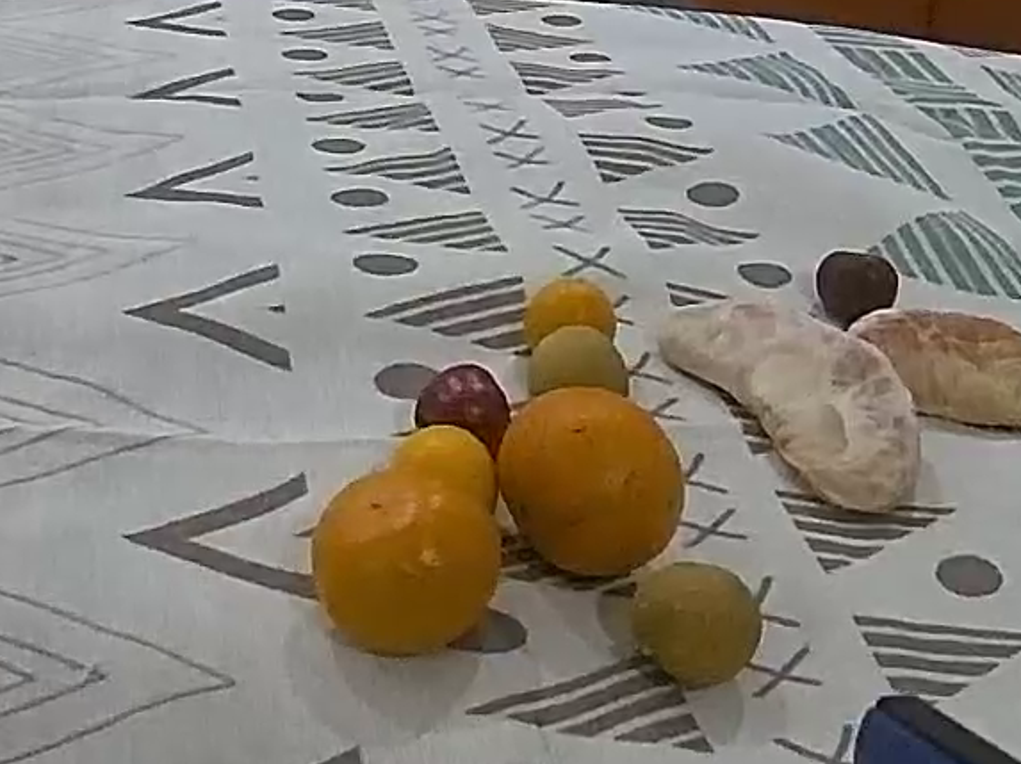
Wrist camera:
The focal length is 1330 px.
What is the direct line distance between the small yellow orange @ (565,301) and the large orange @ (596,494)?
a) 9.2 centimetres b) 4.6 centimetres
a
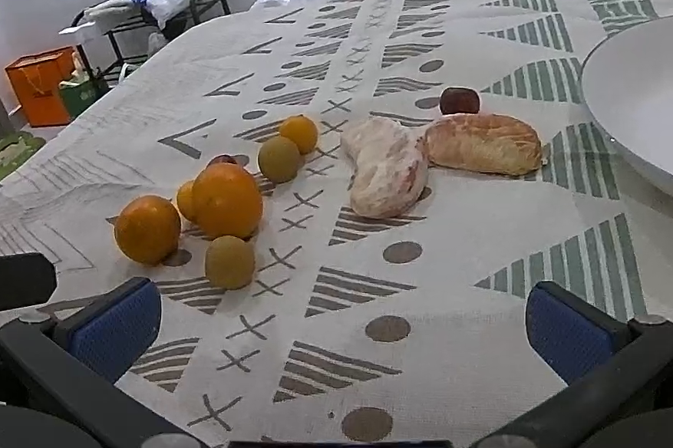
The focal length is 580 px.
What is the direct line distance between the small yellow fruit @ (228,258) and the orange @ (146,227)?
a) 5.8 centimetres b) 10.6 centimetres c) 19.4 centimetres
a
